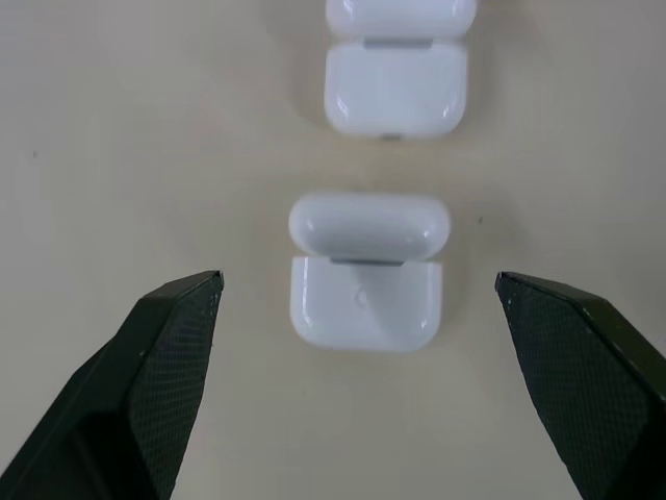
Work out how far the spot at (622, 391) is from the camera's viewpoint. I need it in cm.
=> 6.1 centimeters
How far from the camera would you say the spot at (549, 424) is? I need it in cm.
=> 7.7 centimeters
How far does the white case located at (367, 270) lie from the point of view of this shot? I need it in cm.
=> 11.7 centimeters
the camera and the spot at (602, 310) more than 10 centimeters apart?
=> No
